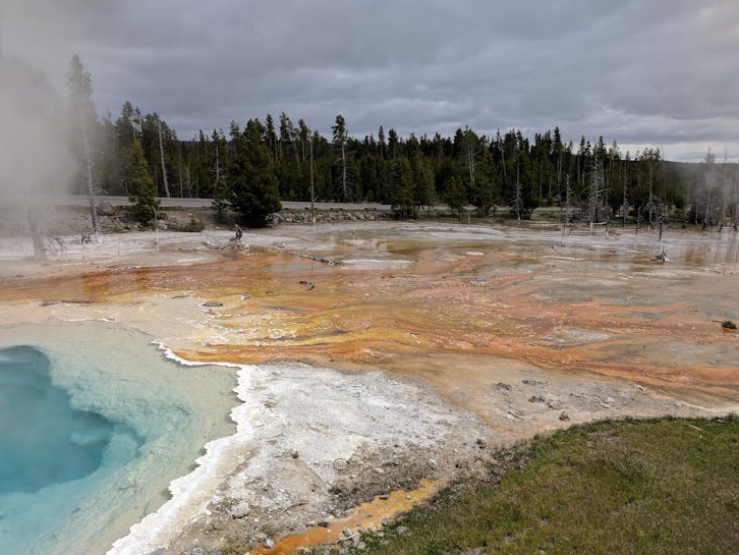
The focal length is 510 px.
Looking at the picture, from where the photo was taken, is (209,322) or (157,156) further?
(157,156)

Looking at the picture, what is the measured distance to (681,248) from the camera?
145 ft

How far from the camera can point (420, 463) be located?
7.87 m

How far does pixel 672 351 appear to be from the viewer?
1384 centimetres

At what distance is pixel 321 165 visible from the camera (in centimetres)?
7545

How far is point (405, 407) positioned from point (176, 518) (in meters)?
4.59

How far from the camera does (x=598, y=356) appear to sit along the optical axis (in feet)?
44.3

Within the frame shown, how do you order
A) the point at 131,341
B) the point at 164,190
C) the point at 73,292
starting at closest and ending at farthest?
the point at 131,341
the point at 73,292
the point at 164,190

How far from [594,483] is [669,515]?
1052mm

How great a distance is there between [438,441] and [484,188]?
59.6m

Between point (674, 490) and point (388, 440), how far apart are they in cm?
412

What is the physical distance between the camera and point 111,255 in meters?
30.2

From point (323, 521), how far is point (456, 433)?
318 centimetres

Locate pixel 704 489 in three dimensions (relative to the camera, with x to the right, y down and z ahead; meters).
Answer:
(4.33, 2.74, 6.50)

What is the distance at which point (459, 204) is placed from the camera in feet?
207

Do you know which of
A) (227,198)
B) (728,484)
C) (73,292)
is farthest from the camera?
(227,198)

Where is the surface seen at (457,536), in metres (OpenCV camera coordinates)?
(1.02, 3.01, 5.86)

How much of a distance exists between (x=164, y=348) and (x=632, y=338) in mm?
13250

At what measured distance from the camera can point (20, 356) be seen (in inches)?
494

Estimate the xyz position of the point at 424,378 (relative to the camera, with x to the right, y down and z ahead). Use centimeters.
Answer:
(124, 225, 1125)

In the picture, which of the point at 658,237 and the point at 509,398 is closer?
the point at 509,398

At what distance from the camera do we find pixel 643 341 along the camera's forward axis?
14776mm
